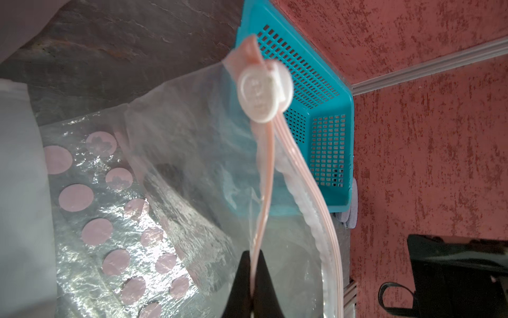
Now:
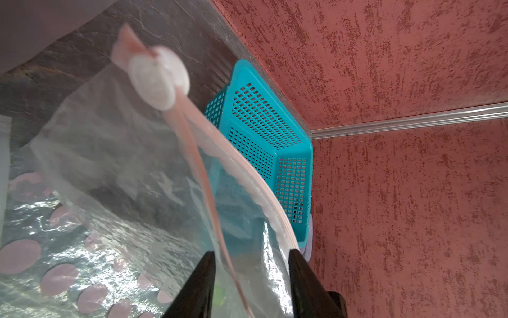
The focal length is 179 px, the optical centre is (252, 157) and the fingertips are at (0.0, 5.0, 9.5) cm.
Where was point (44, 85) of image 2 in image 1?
[61, 58]
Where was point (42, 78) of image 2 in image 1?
[57, 51]
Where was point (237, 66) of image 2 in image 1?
[248, 1]
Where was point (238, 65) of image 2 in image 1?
[249, 1]
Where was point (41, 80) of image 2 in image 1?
[57, 53]
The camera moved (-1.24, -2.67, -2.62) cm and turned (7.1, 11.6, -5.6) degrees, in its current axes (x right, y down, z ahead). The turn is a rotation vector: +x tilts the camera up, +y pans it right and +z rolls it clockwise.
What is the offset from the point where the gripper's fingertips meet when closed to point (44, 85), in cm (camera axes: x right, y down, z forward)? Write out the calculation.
Same point in image 1: (61, 58)
Lens distortion: small
Without the rotation = (61, 58) rotated by (-7.1, -11.6, 5.6) degrees = (-4, 40)
Parallax in x = -4 - 44 = -48 px
Pixels from centre = -4 - 252 = -256 px
Depth = (focal length * move right - pixels from centre * move ahead) / parallax = (179 * (-1.24) - (-256) * (-2.62)) / (-48) = (-221.96 - 670.72) / (-48) = -892.68 / (-48) = 18.6 cm
Right of the camera: about -21.7 cm
Down from the camera: about -7.1 cm
From the fingertips = (right, down, depth) - fingertips = (-21.7, -7.1, 18.6) - (0.0, 5.0, 9.5) = (-21.7, -12.1, 9.1) cm
Would the fingertips close on that exact spot? no
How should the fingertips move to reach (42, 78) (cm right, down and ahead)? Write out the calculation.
Same point in image 1: (57, 51)
Lens distortion: small
Without the rotation = (57, 51) rotated by (-7.1, -11.6, 5.6) degrees = (-8, 31)
Parallax in x = -8 - 42 = -50 px
Pixels from centre = -8 - 252 = -260 px
Depth = (focal length * move right - pixels from centre * move ahead) / parallax = (179 * (-1.24) - (-260) * (-2.62)) / (-50) = (-221.96 - 681.2) / (-50) = -903.16 / (-50) = 18.1 cm
Right of the camera: about -21.4 cm
Down from the camera: about -7.6 cm
From the fingertips = (right, down, depth) - fingertips = (-21.4, -7.6, 18.1) - (0.0, 5.0, 9.5) = (-21.4, -12.6, 8.6) cm
Would the fingertips close on that exact spot? no
